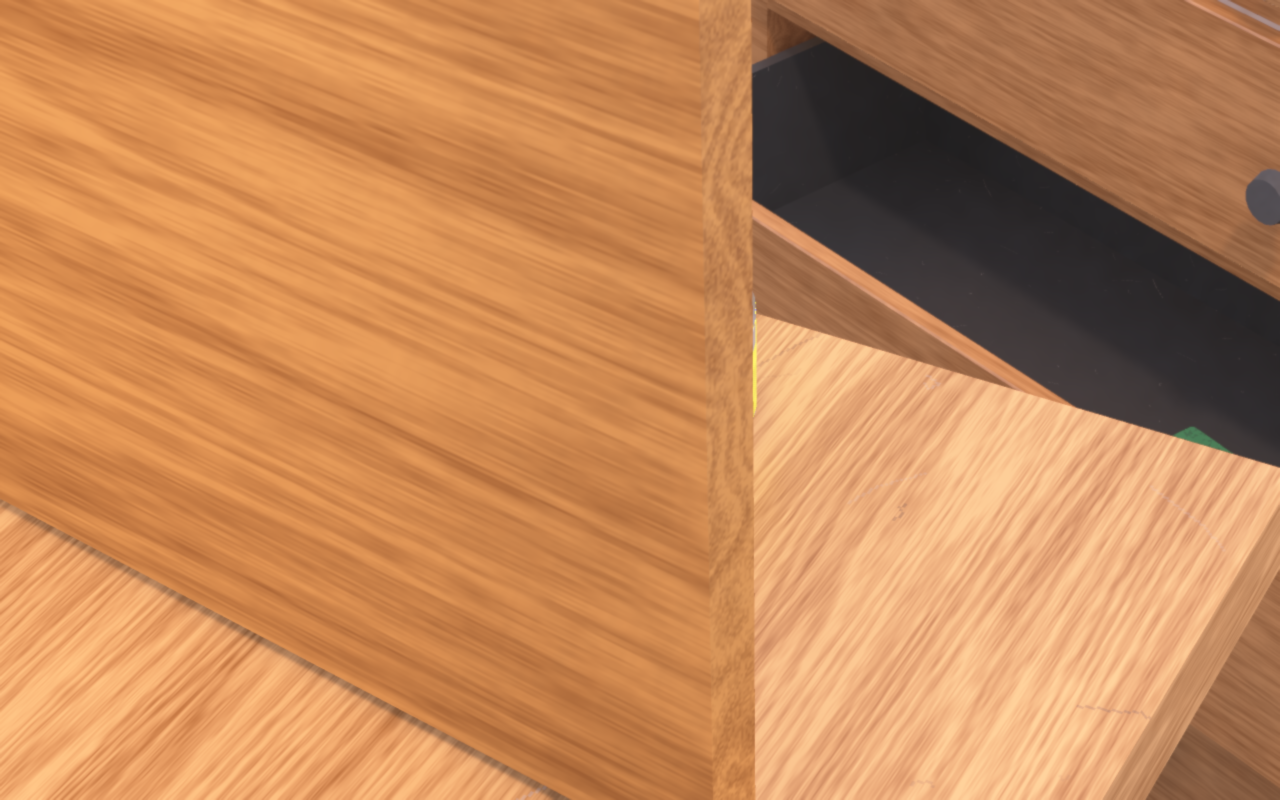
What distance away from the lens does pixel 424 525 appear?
1.837ft

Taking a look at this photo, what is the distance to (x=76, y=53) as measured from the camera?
552mm

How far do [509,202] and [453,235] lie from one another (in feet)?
0.060

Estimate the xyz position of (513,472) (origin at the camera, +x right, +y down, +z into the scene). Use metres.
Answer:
(-0.024, 0.014, 0.533)

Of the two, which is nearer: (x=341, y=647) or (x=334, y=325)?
(x=334, y=325)

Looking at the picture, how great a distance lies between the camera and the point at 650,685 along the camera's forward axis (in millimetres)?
540

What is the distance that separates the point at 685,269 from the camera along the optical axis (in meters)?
0.475

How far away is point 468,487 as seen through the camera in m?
0.544

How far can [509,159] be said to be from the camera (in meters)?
0.489

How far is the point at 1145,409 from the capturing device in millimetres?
1608

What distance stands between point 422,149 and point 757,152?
125.5 cm

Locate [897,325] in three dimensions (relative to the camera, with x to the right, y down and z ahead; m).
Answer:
(0.133, -0.038, 1.471)

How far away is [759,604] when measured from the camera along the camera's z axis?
2.058 ft

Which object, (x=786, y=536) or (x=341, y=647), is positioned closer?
(x=341, y=647)

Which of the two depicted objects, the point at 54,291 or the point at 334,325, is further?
the point at 54,291

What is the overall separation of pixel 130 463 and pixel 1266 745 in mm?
865

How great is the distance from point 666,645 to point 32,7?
175 millimetres

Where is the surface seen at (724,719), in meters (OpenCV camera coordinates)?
(0.016, 0.060, 0.538)

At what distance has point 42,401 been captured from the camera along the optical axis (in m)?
0.626

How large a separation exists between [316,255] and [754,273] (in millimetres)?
1032

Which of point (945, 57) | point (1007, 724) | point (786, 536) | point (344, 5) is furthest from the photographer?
point (945, 57)

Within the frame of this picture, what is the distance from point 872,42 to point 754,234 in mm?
159

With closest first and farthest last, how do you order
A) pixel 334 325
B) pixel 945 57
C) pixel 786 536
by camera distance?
pixel 334 325 < pixel 786 536 < pixel 945 57
